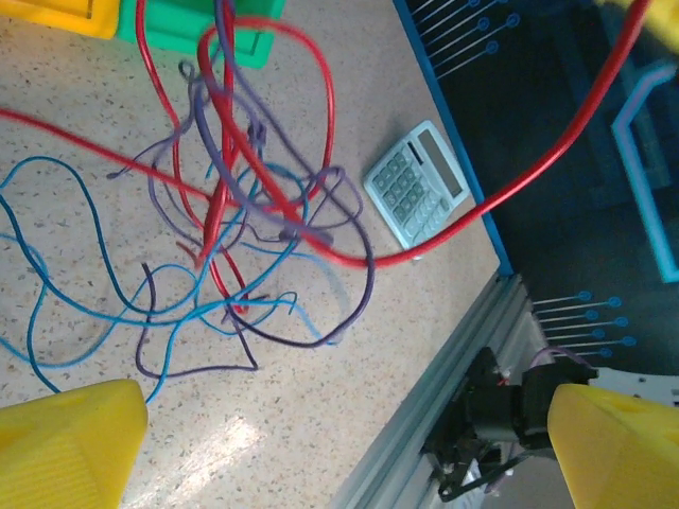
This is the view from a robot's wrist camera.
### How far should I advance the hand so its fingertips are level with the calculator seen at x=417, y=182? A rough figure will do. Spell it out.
Forty-one centimetres.

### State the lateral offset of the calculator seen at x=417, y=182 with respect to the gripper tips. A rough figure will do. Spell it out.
Right: eight centimetres.

